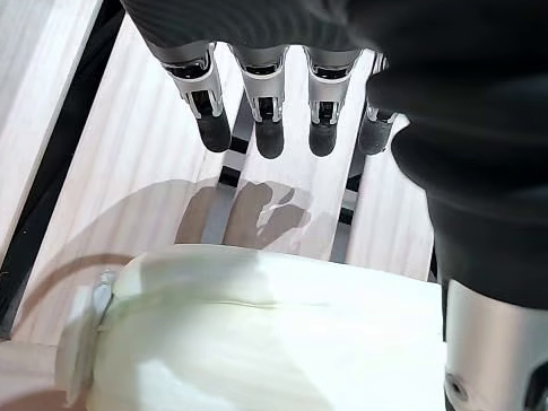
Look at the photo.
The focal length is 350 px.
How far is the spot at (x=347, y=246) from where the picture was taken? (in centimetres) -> Approx. 24.6cm.
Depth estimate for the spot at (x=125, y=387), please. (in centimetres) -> Approx. 13.4cm.
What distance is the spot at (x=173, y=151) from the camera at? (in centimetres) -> Approx. 22.0cm.
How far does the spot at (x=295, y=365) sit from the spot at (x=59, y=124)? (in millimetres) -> Approx. 176mm.
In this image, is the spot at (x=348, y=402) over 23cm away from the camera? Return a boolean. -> False
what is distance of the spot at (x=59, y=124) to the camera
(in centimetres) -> Approx. 20.3cm.
